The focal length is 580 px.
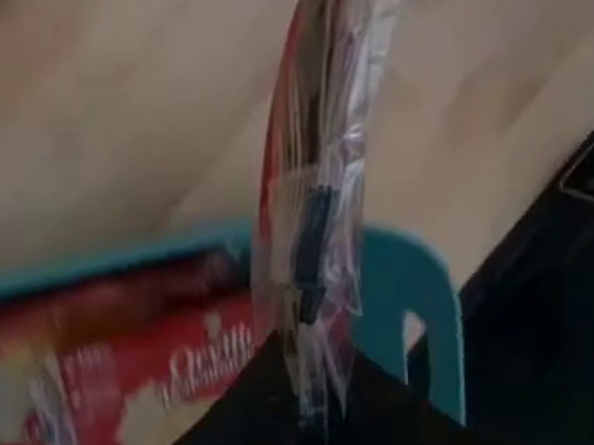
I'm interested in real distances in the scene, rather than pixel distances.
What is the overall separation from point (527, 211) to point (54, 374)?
1.085ft

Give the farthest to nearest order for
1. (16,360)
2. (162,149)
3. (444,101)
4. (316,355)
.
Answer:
1. (444,101)
2. (162,149)
3. (16,360)
4. (316,355)

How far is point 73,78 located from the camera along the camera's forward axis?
0.951 feet

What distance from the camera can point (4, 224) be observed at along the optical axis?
0.962ft

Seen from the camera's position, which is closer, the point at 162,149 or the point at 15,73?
the point at 15,73

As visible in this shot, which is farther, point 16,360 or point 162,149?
point 162,149

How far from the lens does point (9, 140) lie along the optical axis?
0.286 meters

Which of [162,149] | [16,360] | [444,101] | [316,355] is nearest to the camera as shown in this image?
[316,355]

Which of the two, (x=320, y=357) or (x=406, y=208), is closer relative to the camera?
(x=320, y=357)

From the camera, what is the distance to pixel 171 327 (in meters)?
0.291

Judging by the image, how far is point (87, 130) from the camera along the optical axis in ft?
0.979

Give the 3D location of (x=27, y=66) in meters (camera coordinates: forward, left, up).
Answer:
(0.281, 0.134, 0.078)

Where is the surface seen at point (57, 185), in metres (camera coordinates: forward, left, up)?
(0.299, 0.128, 0.020)

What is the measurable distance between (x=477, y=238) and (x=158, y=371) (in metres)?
0.240

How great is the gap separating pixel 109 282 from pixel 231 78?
5.09 inches

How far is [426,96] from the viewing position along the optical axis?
367mm

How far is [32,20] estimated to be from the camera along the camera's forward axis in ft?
0.909

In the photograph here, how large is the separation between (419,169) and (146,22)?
18.9 centimetres

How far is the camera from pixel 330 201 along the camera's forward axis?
86 millimetres

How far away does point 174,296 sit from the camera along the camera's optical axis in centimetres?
29.8

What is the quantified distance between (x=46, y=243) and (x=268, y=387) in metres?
0.263

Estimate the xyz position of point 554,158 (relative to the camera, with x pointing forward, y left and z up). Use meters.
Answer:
(0.416, -0.178, 0.044)
